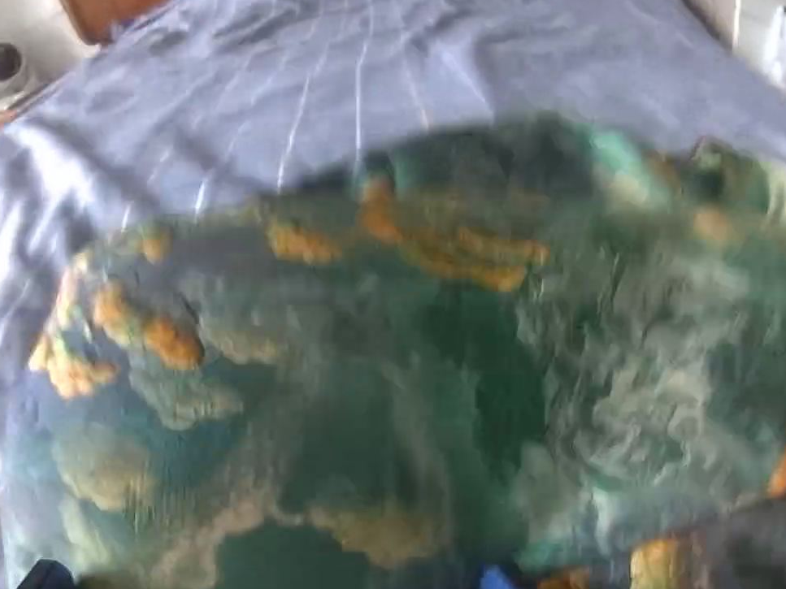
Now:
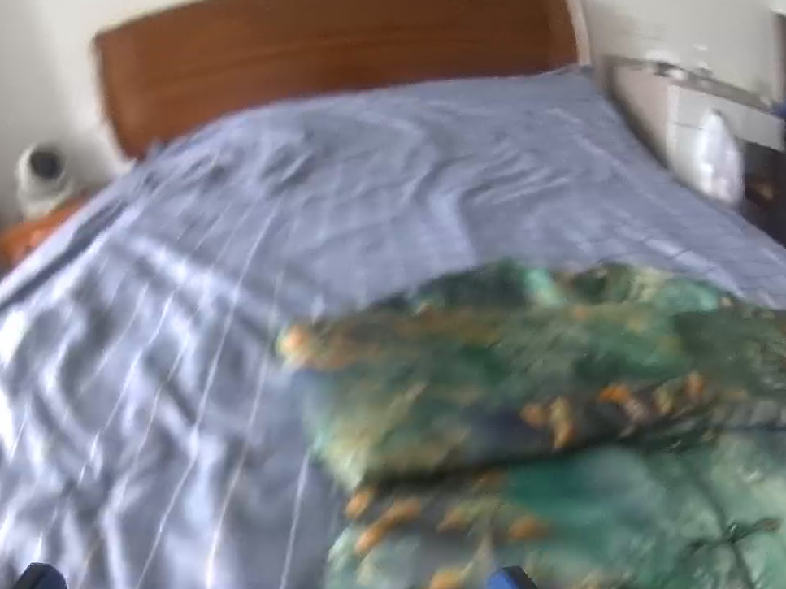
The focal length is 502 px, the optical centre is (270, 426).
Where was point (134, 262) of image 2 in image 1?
[9, 162]
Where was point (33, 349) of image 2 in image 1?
out of view
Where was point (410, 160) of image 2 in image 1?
[411, 12]
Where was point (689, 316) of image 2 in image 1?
out of view
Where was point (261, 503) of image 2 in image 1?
out of view
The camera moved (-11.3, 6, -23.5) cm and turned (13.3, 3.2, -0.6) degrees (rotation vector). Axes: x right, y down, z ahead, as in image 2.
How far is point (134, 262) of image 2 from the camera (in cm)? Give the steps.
Match in image 1: (9, 162)
Lens distortion: too large to triangulate
Depth ≈ 74.0 cm
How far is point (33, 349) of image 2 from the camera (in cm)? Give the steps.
Match in image 1: out of view, so can't triangulate
Depth ≈ 58.7 cm
